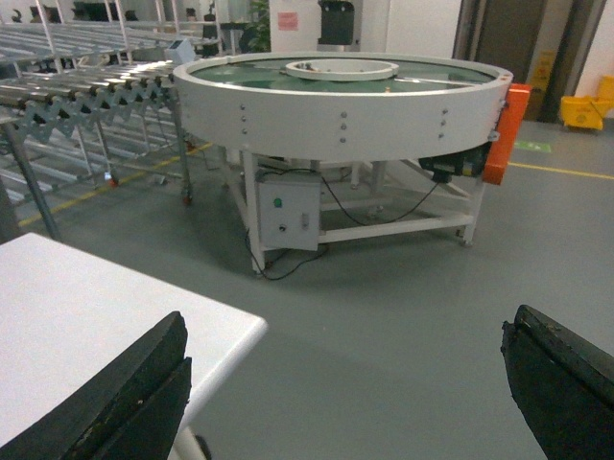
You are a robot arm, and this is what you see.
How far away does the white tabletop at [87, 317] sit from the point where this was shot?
47.4 cm
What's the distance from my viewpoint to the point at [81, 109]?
172.6 cm
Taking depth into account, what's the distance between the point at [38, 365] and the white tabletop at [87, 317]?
7.5 cm
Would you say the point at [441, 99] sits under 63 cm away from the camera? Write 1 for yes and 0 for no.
0
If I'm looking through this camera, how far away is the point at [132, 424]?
7.3 cm
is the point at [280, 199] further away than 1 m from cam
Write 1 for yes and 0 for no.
1
